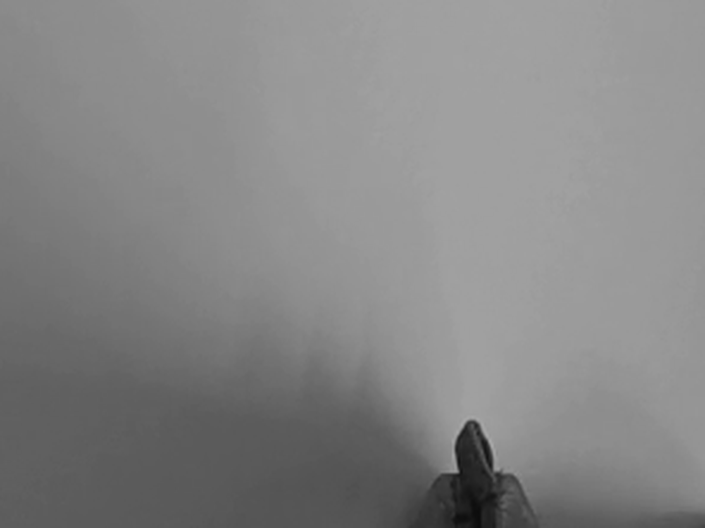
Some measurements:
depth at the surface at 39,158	113mm
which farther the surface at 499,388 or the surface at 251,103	the surface at 499,388
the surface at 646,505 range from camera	186mm
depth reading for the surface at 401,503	143mm
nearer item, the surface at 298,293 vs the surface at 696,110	the surface at 298,293
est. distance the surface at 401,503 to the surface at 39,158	72mm
